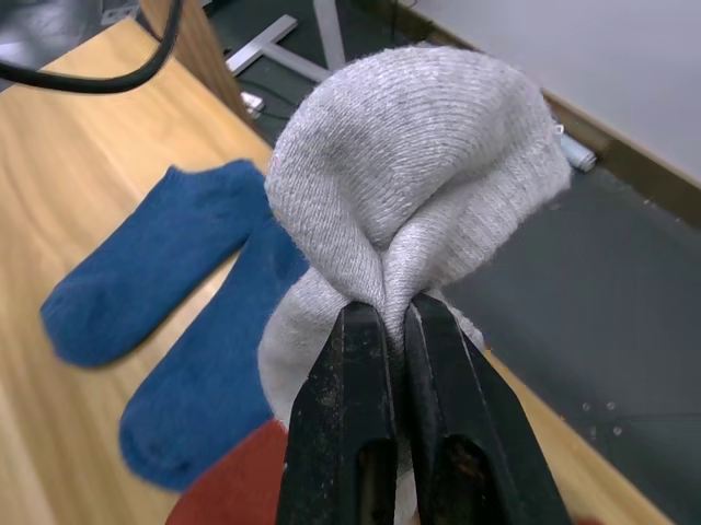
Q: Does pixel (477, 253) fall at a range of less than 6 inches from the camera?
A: yes
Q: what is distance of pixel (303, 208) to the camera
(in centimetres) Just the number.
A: 8.2
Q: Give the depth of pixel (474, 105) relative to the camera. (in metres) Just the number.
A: 0.077
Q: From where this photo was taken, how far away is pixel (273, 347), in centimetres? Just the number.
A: 12.8
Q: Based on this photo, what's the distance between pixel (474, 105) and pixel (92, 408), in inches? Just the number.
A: 11.0
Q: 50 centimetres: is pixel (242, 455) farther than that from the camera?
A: no
